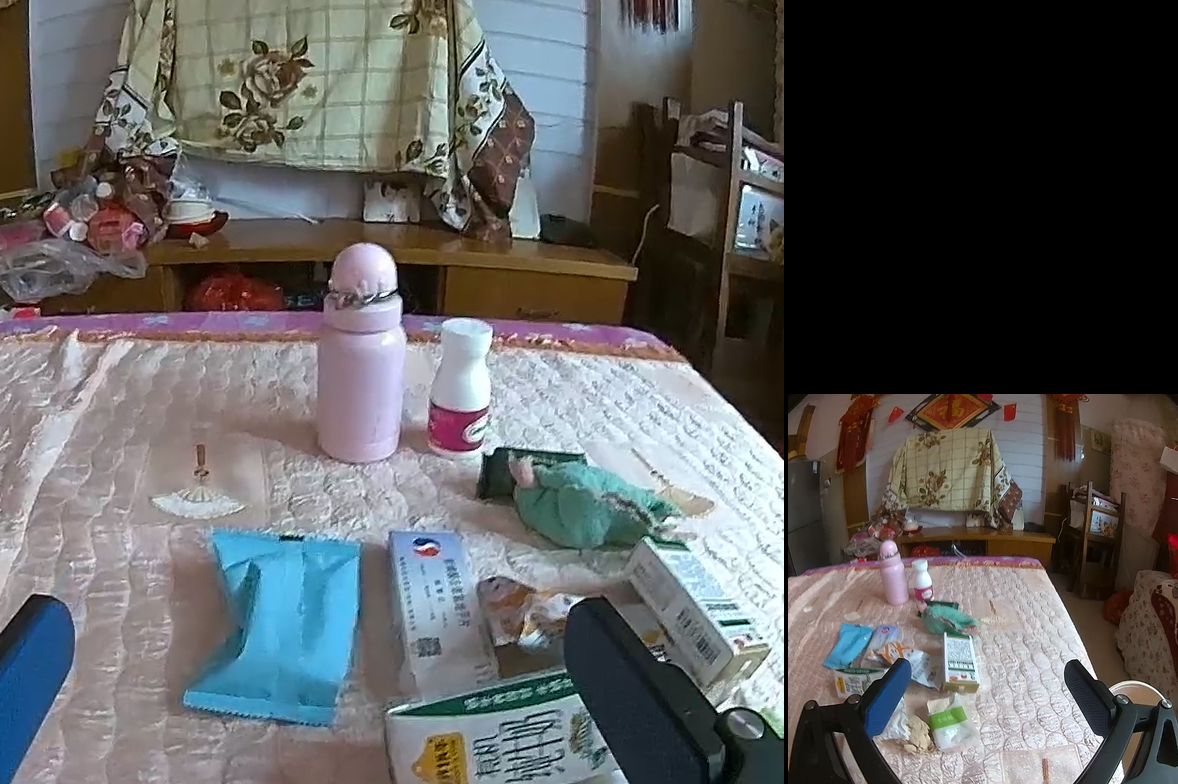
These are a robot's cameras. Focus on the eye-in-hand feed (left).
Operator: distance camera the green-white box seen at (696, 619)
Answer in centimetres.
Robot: Approx. 25 centimetres
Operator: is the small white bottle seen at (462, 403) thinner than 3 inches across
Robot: Yes
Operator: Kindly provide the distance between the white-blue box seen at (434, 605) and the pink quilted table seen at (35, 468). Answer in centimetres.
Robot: Approx. 34 centimetres
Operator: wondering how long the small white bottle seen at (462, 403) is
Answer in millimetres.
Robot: Approx. 110 millimetres
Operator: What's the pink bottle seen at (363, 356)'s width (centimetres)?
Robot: Approx. 7 centimetres
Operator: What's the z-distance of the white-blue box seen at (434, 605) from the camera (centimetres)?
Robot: Approx. 30 centimetres
